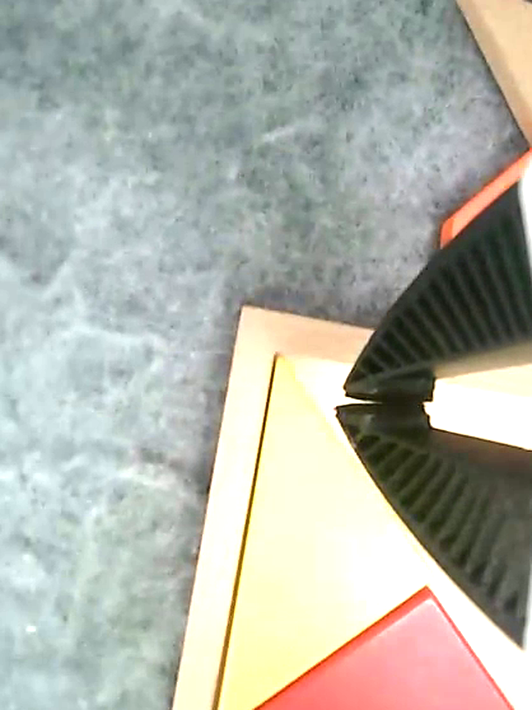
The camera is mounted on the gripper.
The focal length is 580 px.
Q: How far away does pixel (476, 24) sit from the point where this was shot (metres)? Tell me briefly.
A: I'd say 0.164 meters.
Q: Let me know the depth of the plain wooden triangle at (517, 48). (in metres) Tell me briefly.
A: The camera is 0.161 meters from the plain wooden triangle at (517, 48).
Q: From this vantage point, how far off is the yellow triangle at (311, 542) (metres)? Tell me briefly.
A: Around 0.151 meters.
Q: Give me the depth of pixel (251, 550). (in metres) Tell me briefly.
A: Roughly 0.149 meters.
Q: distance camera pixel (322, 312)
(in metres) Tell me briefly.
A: I'd say 0.160 meters.
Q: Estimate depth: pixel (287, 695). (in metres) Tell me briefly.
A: I'd say 0.149 meters.
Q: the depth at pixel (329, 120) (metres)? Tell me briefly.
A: Around 0.161 meters.
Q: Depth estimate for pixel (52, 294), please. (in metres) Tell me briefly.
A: Estimated at 0.149 meters.
